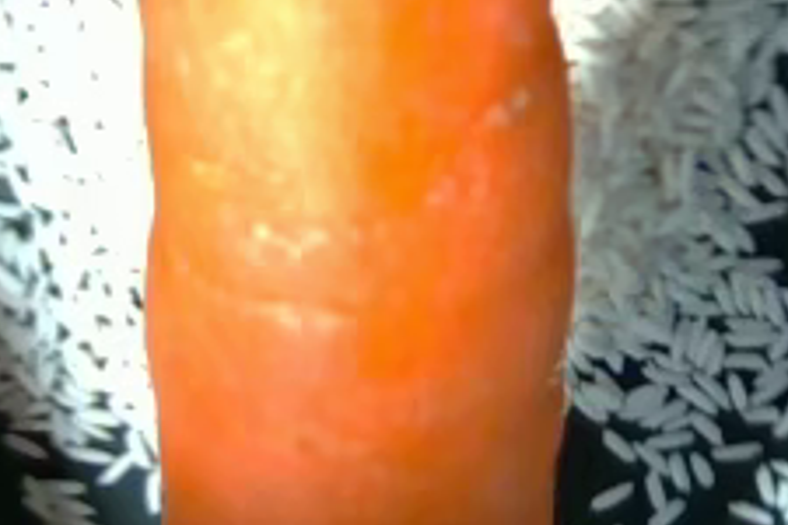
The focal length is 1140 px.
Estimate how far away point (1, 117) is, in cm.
14.9
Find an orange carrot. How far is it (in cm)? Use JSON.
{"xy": [362, 253], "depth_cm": 6.2}
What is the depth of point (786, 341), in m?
0.153
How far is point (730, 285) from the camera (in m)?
0.151
